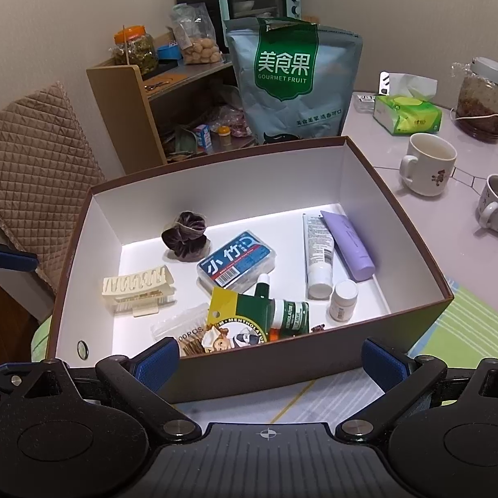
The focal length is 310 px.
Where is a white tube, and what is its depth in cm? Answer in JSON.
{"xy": [319, 241], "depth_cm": 37.7}
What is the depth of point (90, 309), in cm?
29.6
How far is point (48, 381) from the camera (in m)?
0.069
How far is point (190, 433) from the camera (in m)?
0.056
